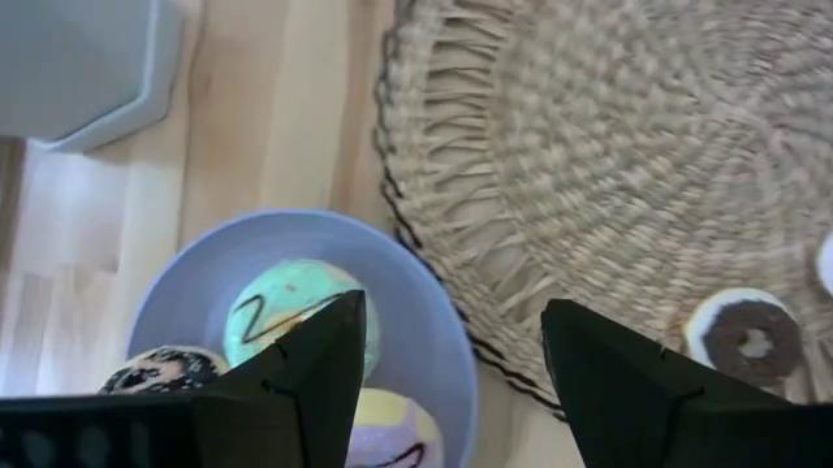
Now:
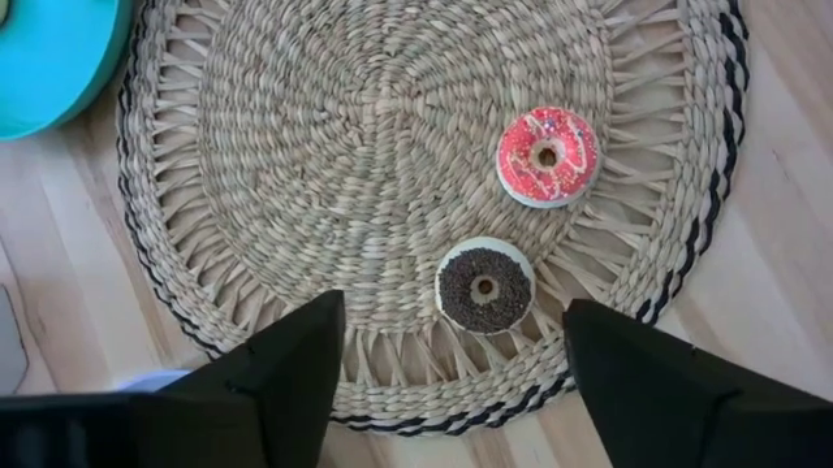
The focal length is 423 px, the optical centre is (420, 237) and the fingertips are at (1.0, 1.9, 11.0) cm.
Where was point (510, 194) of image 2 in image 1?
[817, 273]
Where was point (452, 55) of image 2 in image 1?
out of view
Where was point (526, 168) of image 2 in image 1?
out of view
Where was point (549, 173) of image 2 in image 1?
out of view
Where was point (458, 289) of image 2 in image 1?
[737, 332]
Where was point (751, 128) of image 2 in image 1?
out of view
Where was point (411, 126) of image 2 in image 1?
[757, 153]
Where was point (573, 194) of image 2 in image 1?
out of view
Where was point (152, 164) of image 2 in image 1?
[451, 6]
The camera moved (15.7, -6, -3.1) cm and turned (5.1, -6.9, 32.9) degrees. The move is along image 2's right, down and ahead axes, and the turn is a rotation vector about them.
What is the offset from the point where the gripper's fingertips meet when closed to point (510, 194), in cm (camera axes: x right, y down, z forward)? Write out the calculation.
Same point in image 1: (817, 273)
Lens distortion: small
Corrected for the turn = (817, 273) rotated by (-5.1, 6.9, -32.9) degrees = (876, 52)
Disparity in x = 876 - 510 = 366 px
Pixels from centre = 876 - 420 = 456 px
Depth = (focal length · move right - pixels from centre · move ahead) / disparity = (423 · 15.7 - 456 · (-3.1)) / 366 = (6641.1 - (-1413.6)) / 366 = 8054.7 / 366 = 22.0 cm
Right of the camera = (x - centre x) · depth / focal length = (510 - 420) · 22.0 / 423 = 4.7 cm
Down from the camera = (y - centre y) · depth / focal length = (194 - 237) · 22.0 / 423 = -2.2 cm
From the fingertips = (right, down, depth) - fingertips = (4.7, -2.2, 22.0) - (1.0, 1.9, 11.0) = (3.7, -4.1, 11.0) cm
Would closing now pinch that exact spot? no
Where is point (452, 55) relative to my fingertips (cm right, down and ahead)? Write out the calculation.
Same point in image 1: out of view, so can't triangulate
Depth ≈ 23.3 cm
Right of the camera = (x - centre x) · depth / focal length = (452 - 420) · 23.3 / 423 = 1.8 cm
Down from the camera = (y - centre y) · depth / focal length = (55 - 237) · 23.3 / 423 = -10.0 cm
From the fingertips = (right, down, depth) - fingertips = (1.8, -10.0, 23.3) - (1.0, 1.9, 11.0) = (0.8, -11.9, 12.3) cm
Would closing now pinch that exact spot? no
